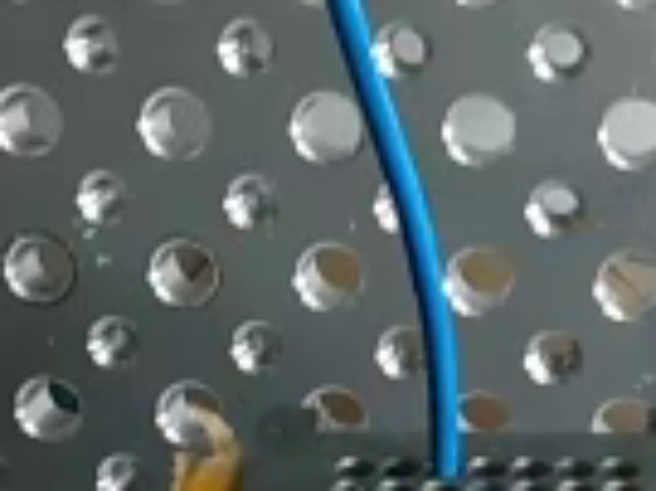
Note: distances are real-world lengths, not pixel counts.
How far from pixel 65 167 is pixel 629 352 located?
0.079 metres

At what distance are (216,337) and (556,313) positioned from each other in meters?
0.046

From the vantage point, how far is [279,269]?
197 mm

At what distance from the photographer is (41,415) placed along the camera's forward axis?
21.1cm

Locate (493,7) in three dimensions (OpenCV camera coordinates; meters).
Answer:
(0.021, -0.030, 0.184)

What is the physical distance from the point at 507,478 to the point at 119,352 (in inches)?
3.42

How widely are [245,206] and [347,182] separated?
15 mm

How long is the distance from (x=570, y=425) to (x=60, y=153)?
77 millimetres

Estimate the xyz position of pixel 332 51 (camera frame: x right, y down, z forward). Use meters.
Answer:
(0.001, -0.025, 0.189)

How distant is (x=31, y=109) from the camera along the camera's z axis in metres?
0.200

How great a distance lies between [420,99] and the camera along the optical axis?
18.8 cm

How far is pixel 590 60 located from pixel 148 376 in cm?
7.4

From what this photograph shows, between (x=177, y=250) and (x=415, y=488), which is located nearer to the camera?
(x=415, y=488)

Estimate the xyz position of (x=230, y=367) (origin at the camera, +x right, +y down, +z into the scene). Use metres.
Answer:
(-0.013, 0.017, 0.201)

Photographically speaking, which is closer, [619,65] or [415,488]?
[415,488]

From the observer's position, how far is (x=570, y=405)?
0.634ft

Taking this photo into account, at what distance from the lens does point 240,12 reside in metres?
0.190

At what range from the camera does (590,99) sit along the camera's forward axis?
0.603 feet

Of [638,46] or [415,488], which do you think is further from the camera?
[638,46]

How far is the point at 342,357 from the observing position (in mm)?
198

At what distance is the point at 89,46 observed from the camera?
19.7 centimetres
